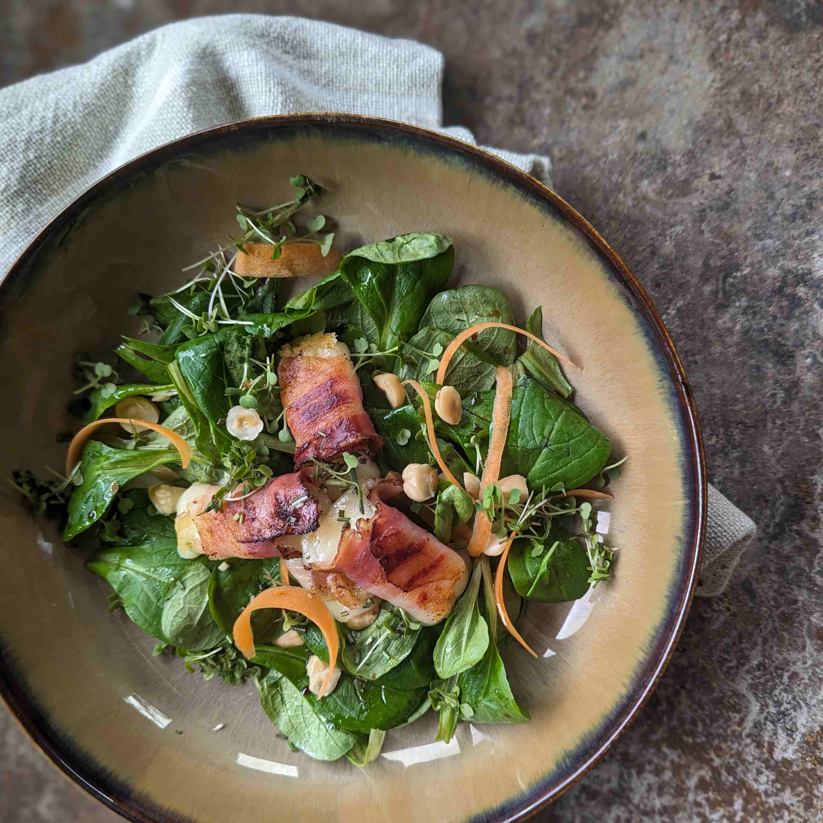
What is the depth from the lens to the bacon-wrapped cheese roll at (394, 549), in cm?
28.0
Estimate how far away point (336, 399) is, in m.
0.282
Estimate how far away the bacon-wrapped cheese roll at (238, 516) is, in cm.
27.8
